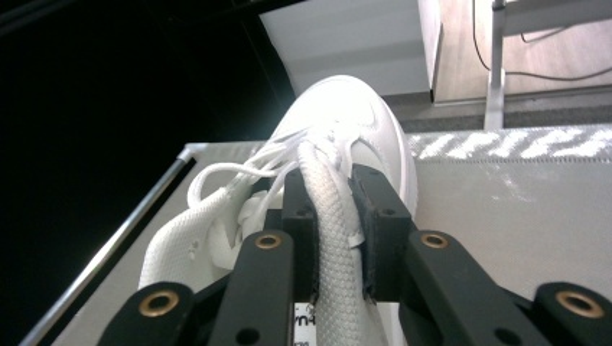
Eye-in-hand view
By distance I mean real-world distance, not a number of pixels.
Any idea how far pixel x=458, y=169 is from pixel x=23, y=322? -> 127.3 cm.
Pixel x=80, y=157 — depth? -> 100.5 cm.
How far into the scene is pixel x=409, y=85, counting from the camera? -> 156.3 cm.
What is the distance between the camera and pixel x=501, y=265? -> 16.5 cm.
